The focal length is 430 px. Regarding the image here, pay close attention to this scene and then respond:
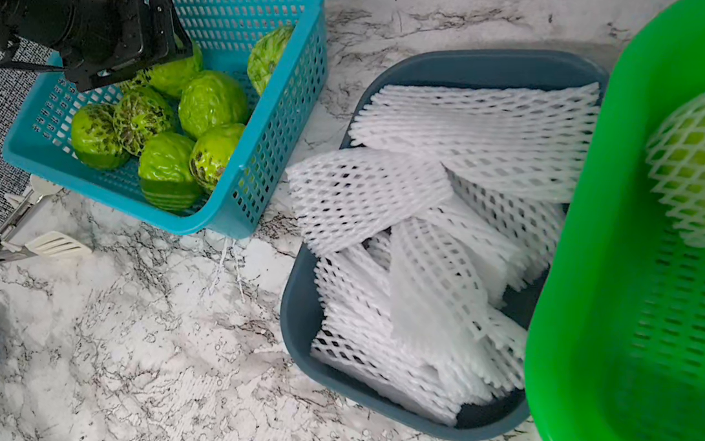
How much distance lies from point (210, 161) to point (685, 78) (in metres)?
0.316

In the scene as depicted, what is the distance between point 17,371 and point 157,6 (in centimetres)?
42.0

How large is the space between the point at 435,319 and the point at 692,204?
0.149 metres

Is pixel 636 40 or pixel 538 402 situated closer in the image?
pixel 538 402

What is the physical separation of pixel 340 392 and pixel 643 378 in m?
0.178

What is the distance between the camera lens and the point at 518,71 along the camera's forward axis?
1.133 ft

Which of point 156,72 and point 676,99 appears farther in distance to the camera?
point 156,72

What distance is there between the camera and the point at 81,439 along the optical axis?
0.377 meters

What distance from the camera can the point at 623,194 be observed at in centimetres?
27.6

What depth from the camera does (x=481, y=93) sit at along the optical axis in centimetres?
34.4

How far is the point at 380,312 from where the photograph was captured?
0.951ft

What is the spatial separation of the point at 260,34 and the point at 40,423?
47.1cm

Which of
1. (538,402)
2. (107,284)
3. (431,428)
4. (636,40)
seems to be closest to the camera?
(538,402)

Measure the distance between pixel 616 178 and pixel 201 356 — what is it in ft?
1.084

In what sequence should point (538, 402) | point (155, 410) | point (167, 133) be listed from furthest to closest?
point (167, 133) → point (155, 410) → point (538, 402)

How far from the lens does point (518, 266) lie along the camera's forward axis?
0.953 ft

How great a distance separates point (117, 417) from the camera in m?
0.377

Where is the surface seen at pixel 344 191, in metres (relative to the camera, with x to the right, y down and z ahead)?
(-0.009, -0.018, 0.313)

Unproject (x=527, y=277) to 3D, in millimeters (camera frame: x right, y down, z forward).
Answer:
(109, 37, 315)

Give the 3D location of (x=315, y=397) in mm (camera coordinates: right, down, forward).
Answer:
(-32, 135, 344)

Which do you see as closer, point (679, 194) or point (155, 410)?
point (679, 194)

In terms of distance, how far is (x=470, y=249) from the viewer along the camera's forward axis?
285 millimetres

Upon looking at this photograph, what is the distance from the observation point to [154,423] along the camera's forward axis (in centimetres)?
36.5
